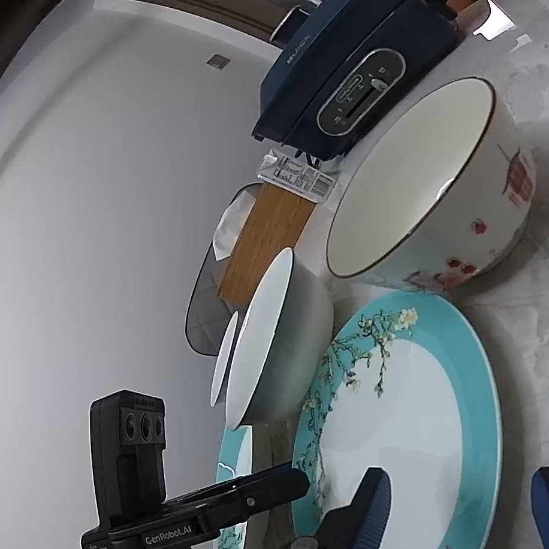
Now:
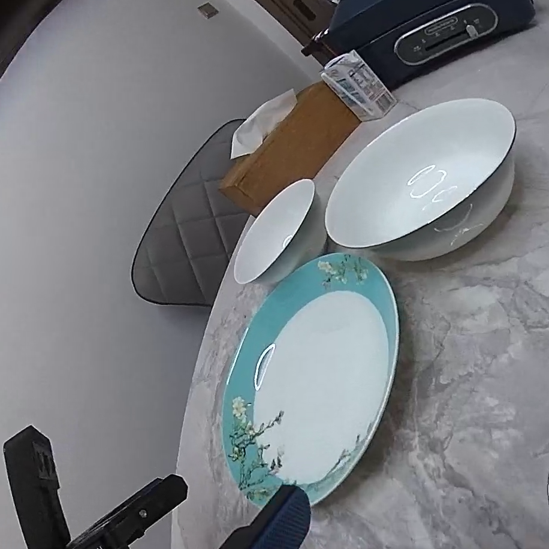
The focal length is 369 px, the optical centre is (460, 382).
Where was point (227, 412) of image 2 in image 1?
hidden
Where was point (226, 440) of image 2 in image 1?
hidden
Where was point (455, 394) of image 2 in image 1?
hidden
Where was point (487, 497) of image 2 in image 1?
out of view
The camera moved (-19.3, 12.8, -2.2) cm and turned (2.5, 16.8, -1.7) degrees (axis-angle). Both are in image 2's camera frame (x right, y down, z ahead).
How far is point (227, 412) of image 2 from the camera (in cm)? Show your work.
In image 1: hidden, so can't triangulate
Estimated depth ≈ 28.8 cm
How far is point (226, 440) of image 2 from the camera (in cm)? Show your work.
In image 1: hidden, so can't triangulate
Estimated depth ≈ 27.1 cm
